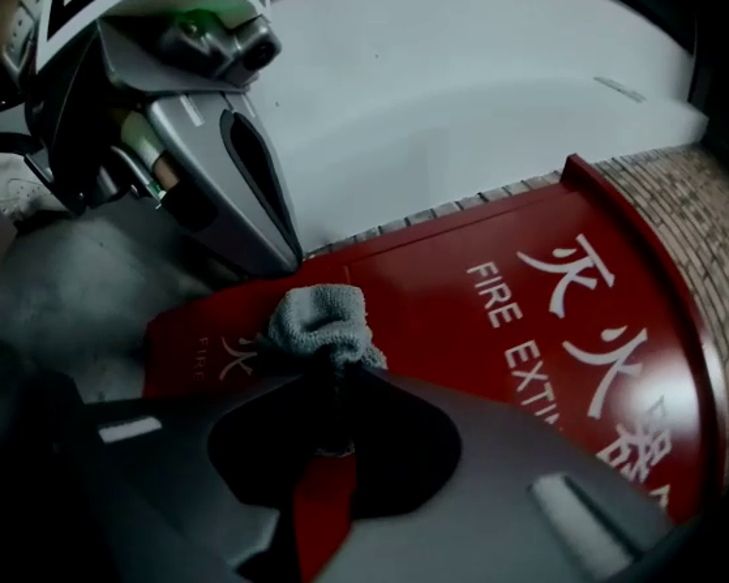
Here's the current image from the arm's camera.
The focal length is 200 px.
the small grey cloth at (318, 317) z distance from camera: 12.0 cm
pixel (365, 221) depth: 41.0 cm
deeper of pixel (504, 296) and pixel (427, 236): pixel (427, 236)
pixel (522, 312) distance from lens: 10.0 cm
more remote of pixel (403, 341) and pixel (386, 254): pixel (386, 254)
